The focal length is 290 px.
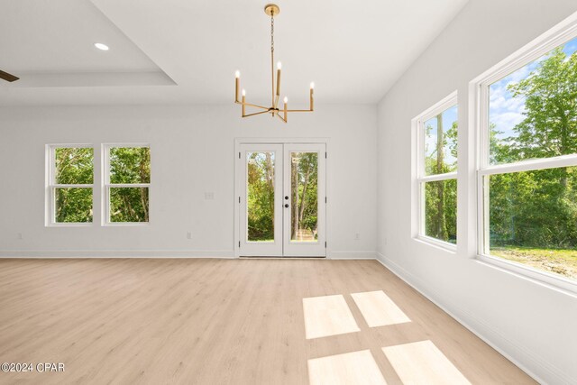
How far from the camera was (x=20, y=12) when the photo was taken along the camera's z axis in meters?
2.84

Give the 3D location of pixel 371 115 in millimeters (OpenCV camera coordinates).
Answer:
(1504, -1382, 5164)

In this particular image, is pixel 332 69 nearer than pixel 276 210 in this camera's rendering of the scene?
Yes

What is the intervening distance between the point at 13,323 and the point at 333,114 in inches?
192

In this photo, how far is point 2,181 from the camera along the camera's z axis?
5285 millimetres

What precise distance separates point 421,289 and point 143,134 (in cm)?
511

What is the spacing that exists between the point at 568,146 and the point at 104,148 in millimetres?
6294

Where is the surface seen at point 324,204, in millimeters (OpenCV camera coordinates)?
(640, 211, 5145)

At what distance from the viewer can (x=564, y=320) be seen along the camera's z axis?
5.18ft

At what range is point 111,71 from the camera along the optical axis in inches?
169

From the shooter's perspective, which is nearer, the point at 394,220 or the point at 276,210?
the point at 394,220

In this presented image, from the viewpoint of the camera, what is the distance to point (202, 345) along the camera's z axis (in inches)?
83.0

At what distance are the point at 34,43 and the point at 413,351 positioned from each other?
16.9 ft

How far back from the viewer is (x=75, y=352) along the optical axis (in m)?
2.03

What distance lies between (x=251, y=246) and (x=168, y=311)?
97.1 inches

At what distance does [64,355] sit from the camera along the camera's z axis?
78.7 inches

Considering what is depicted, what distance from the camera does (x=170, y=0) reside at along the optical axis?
96.1 inches

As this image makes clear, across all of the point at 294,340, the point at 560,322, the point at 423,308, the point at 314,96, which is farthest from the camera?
the point at 314,96

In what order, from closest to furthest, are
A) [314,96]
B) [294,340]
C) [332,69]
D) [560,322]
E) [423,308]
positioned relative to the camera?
[560,322], [294,340], [423,308], [332,69], [314,96]

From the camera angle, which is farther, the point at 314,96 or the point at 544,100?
the point at 314,96

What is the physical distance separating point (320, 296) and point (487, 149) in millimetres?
2139

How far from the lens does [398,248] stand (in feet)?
13.4

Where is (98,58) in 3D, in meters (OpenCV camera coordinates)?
(-2.55, -1.81, 3.85)
